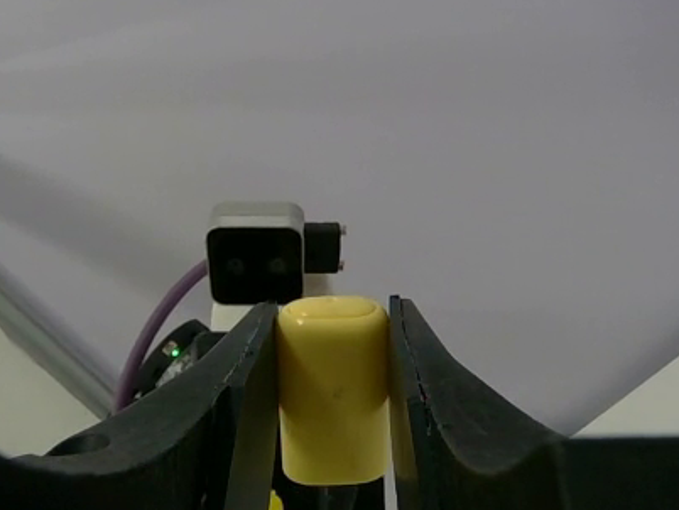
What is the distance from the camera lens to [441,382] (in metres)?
0.096

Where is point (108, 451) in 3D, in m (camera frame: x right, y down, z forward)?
(-0.024, 0.021, 0.072)

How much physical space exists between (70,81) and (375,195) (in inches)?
14.61

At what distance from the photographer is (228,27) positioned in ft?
2.303

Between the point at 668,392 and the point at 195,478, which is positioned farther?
the point at 668,392

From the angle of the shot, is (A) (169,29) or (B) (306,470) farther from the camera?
(A) (169,29)

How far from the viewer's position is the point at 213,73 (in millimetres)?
720

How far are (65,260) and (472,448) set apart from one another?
2.742 feet

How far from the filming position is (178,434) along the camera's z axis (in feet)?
0.257

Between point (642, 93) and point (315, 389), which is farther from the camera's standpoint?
point (642, 93)

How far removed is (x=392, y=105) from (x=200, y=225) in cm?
26.2

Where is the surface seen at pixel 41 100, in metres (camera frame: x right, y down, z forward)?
(-0.344, -0.179, 0.771)

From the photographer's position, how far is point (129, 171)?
0.775 meters

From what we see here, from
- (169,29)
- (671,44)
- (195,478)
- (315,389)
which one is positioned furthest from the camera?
(169,29)

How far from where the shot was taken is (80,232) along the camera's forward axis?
31.98 inches

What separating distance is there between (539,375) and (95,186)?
55.8cm

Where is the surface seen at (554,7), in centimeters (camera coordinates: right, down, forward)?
(20.9, -24.0, 63.2)

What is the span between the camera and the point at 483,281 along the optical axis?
0.730 m

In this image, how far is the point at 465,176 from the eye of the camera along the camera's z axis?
700 mm

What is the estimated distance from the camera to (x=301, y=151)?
0.727 meters

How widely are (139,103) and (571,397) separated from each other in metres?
0.588

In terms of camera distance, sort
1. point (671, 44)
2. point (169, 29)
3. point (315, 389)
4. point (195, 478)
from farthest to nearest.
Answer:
1. point (169, 29)
2. point (671, 44)
3. point (315, 389)
4. point (195, 478)

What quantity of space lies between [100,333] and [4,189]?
0.689ft
